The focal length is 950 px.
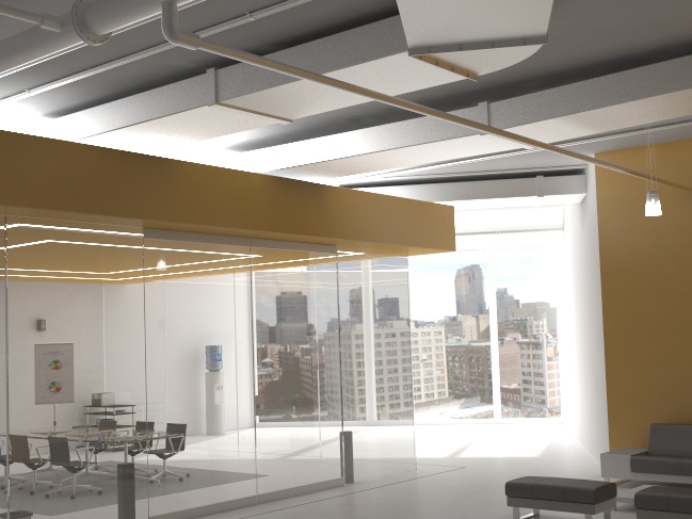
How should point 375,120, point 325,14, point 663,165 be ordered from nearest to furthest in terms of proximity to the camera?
point 325,14 < point 375,120 < point 663,165

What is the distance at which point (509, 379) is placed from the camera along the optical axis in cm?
2141

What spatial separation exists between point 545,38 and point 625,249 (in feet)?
22.5

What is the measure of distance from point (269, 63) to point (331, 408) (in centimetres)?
733

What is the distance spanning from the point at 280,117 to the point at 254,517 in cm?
456

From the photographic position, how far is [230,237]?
11.5 metres

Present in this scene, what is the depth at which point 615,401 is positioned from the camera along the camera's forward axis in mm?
13204

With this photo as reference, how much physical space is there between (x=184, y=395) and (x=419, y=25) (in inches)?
225

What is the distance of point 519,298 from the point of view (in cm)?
2152

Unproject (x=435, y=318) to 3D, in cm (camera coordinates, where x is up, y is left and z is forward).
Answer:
(-135, -205, 2175)

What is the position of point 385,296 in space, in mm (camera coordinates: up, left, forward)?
(-549, -575, 13907)

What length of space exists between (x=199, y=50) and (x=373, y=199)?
5219 mm

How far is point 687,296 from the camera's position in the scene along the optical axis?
41.6 ft

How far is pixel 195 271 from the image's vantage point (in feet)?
36.1

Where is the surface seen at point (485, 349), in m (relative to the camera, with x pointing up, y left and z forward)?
(-2.03, -3.16, 21.53)

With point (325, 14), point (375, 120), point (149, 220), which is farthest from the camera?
point (375, 120)

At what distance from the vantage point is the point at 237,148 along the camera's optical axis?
483 inches

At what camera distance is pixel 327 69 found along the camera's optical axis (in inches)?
300

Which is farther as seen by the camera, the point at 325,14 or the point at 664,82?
the point at 664,82

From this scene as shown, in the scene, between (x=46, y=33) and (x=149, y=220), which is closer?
(x=46, y=33)

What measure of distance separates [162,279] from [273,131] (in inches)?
89.8

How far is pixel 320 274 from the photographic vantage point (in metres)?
12.8

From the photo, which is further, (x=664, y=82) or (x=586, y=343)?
(x=586, y=343)
